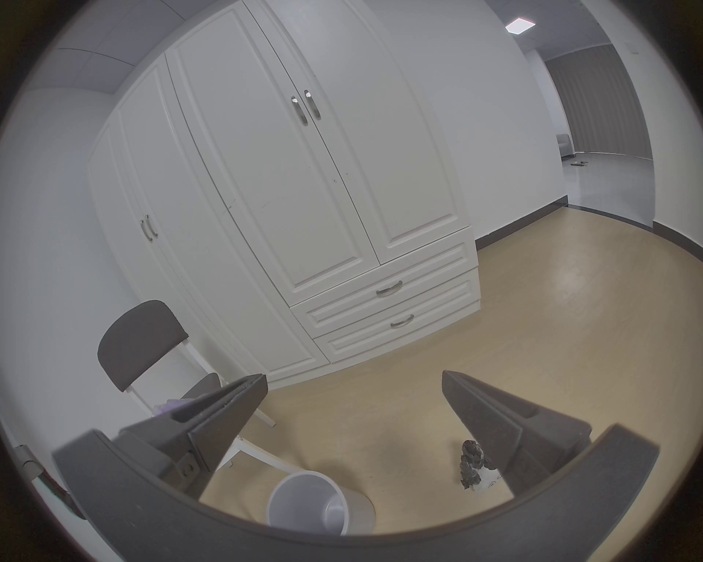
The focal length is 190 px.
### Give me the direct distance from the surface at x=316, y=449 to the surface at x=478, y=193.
171.6 centimeters

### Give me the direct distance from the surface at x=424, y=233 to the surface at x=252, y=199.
62.0 centimeters

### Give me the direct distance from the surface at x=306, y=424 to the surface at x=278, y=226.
83.8 centimeters

